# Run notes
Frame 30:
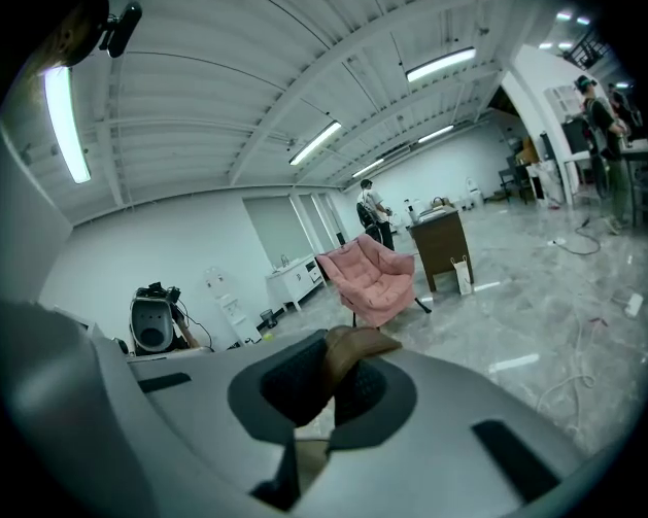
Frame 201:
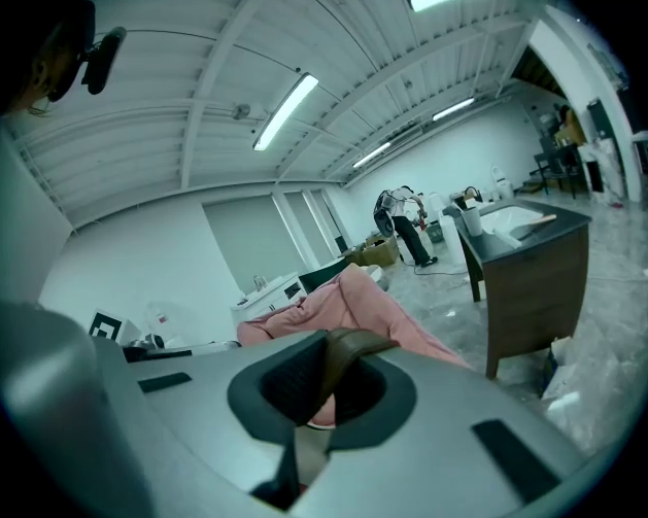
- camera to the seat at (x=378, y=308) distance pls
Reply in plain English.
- I'd say 54 cm.
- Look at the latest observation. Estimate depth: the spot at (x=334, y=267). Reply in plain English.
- Around 256 cm.
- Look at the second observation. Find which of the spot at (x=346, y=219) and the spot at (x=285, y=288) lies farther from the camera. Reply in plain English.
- The spot at (x=346, y=219) is further.
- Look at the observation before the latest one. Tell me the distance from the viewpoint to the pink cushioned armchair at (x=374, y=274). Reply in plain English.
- 144 cm or so.
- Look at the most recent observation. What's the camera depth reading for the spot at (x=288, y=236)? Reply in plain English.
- Maybe 329 cm.
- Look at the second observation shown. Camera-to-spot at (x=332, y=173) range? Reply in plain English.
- Depth: 399 cm.
